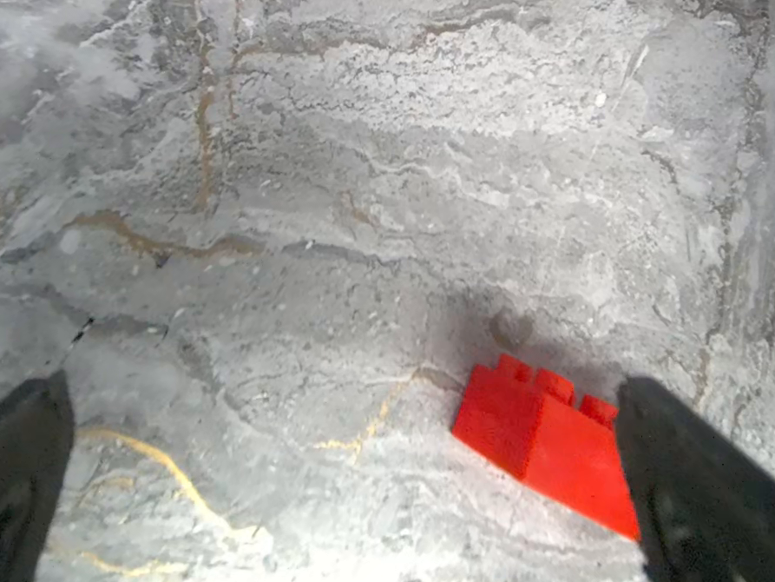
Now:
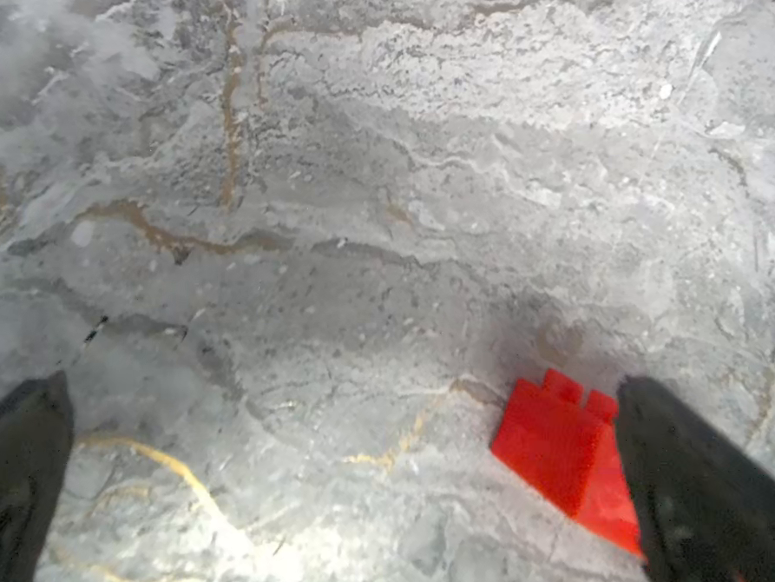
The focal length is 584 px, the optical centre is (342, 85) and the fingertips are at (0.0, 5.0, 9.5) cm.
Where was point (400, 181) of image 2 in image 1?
[362, 187]
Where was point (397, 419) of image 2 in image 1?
[364, 406]
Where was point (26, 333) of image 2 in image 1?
[17, 336]
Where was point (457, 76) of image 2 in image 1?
[412, 90]
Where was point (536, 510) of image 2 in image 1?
[495, 487]
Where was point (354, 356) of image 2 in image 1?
[323, 348]
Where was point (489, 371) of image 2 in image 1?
[448, 359]
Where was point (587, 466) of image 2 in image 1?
[536, 441]
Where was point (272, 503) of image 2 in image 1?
[249, 488]
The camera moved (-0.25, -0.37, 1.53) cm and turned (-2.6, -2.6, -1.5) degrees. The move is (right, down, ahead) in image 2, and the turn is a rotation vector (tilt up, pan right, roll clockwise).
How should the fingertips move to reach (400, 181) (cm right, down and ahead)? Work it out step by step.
In image 1: (362, 187)
Lens distortion: small, but non-square pixels can throw off triangulation
Depth ≈ 15.1 cm
Right of the camera ≈ 1.5 cm
Down from the camera ≈ 2.3 cm
From the fingertips = (right, down, depth) - fingertips = (1.5, 2.3, 15.1) - (0.0, 5.0, 9.5) = (1.5, -2.7, 5.6) cm
Between the fingers? no
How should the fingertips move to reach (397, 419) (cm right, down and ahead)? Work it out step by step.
In image 1: (364, 406)
Lens distortion: small
With the camera's turn undone = (364, 406) rotated by (2.6, 2.6, 1.5) degrees = (382, 374)
Shift in y = 374 - 419 = -45 px
Pixels from centre = 374 - 85 = 289 px
Depth = (focal length * move down - pixels from centre * move ahead) / shift = (584 * (-0.37) - 289 * 1.53) / (-45) = (-216.08 - 442.17) / (-45) = -658.25 / (-45) = 14.6 cm
Right of the camera ≈ 1.4 cm
Down from the camera ≈ 7.8 cm
From the fingertips = (right, down, depth) - fingertips = (1.4, 7.8, 14.6) - (0.0, 5.0, 9.5) = (1.4, 2.8, 5.1) cm
Between the fingers? no
